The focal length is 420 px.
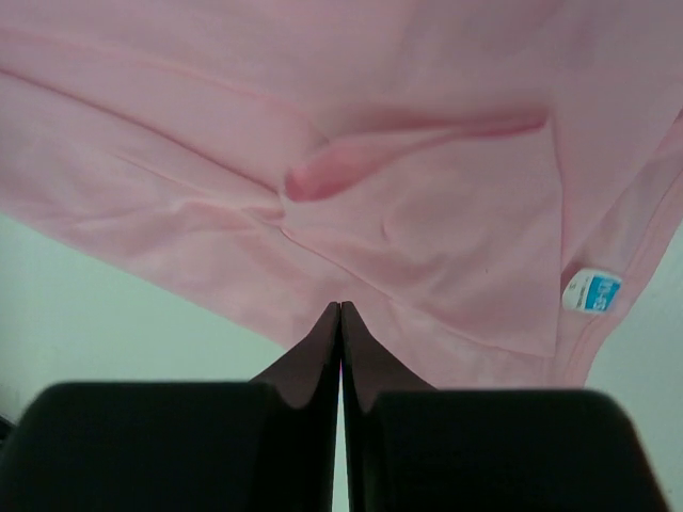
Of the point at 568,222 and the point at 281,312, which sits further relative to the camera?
the point at 281,312

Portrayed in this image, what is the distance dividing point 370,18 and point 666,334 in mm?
236

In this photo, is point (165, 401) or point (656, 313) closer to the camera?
point (165, 401)

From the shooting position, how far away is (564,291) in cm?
23.1

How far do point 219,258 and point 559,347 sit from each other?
23.1 centimetres

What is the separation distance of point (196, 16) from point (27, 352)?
38.6 cm

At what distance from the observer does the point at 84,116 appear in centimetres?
31.2

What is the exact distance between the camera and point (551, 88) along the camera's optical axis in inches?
8.11

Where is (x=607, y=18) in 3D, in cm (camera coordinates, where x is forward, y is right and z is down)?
(19.2, 12.3, -11.3)

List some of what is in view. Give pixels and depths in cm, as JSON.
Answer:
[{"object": "pink cloth", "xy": [427, 213], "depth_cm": 24.3}, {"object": "small blue-white label", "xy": [592, 290], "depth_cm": 22.7}]

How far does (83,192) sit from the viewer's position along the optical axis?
333mm

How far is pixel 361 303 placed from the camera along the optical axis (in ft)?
0.891

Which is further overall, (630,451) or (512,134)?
(512,134)

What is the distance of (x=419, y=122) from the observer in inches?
9.09

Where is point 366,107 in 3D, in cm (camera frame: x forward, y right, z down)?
(23.8, 1.4, -8.9)

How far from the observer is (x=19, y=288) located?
40.3 cm

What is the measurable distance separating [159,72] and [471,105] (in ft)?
0.677

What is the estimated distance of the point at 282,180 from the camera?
0.270 m
